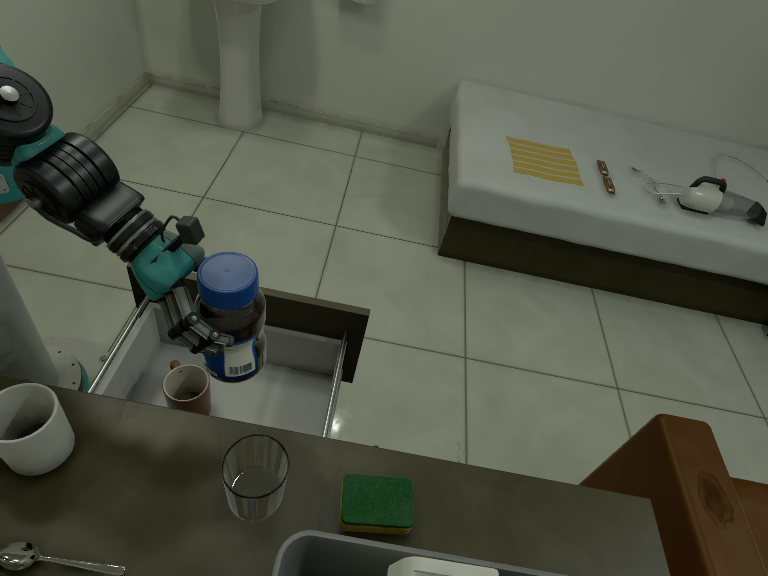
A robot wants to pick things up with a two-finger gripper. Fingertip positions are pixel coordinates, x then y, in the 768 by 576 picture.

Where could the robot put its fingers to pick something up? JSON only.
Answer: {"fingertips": [[220, 497], [290, 491]]}

